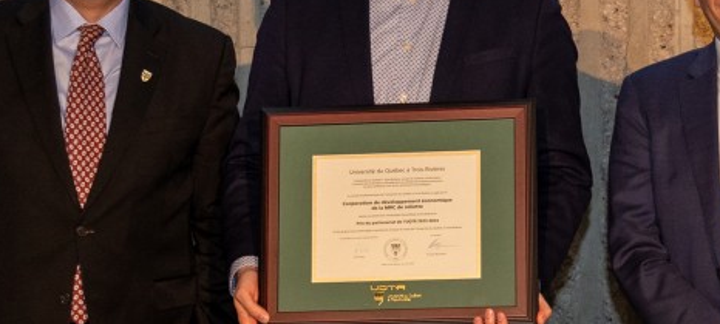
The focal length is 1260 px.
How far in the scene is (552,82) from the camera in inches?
103

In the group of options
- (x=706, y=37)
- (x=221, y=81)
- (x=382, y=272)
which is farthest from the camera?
(x=706, y=37)

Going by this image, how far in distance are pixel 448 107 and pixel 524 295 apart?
0.38 meters

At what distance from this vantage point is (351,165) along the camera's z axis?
241cm

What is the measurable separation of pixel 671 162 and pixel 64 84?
1.31 m

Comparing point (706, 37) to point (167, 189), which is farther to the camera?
point (706, 37)

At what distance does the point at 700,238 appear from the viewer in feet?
8.39

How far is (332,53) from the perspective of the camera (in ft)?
8.67

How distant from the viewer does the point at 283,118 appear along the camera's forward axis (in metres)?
2.44

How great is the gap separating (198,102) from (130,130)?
17 centimetres

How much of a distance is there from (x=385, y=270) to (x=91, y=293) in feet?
2.08

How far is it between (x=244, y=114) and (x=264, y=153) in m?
0.27

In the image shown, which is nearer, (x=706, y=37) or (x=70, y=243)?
(x=70, y=243)

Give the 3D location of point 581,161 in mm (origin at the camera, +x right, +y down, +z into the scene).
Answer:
(463, -2, 2614)

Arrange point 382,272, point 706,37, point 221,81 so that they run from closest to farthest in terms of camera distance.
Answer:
1. point 382,272
2. point 221,81
3. point 706,37

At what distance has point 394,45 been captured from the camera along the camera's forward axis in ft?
8.66

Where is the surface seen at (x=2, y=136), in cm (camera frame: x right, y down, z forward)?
(-75, -5, 265)

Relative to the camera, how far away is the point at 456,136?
2389 mm

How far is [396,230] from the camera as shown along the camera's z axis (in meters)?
2.39

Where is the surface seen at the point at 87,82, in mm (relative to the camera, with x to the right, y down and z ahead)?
(-580, -169, 2693)

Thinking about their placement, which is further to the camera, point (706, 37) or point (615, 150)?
point (706, 37)

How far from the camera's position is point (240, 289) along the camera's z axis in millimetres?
2541

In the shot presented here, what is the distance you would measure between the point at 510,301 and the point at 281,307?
436 mm
